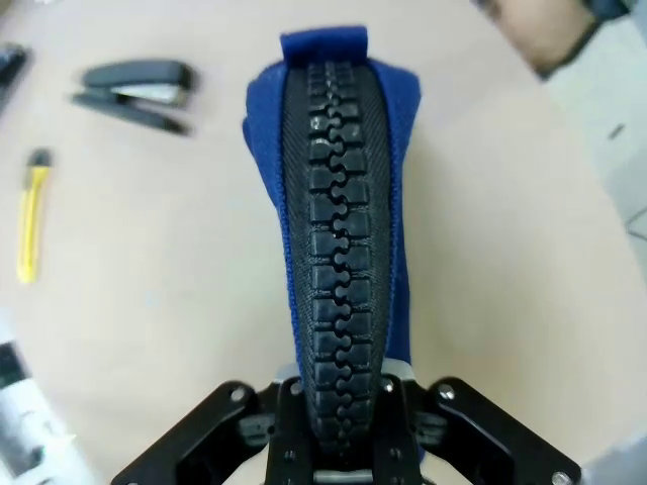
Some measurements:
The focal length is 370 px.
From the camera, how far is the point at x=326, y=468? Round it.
About 0.09 meters.
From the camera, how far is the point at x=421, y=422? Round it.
I'd estimate 0.10 meters.
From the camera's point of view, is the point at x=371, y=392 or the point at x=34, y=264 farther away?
The point at x=34, y=264 is further away.
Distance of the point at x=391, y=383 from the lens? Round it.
Estimated at 0.11 meters.
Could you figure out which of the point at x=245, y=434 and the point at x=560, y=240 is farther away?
The point at x=560, y=240 is the more distant one.
